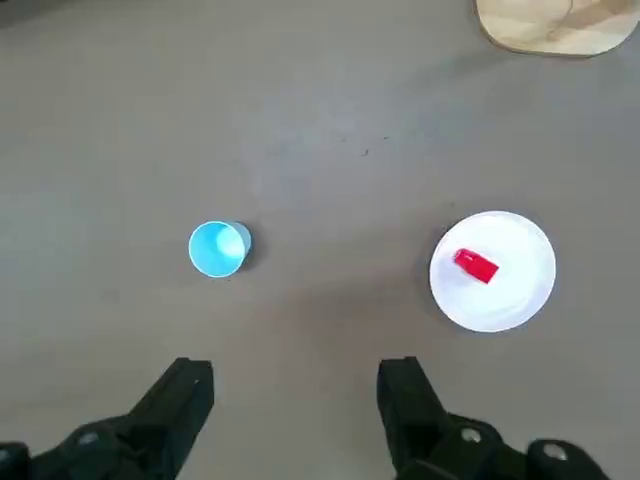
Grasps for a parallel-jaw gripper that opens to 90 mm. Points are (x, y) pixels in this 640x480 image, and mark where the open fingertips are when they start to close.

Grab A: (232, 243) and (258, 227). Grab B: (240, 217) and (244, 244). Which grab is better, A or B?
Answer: A

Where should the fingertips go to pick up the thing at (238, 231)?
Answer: [[231, 207], [254, 261]]

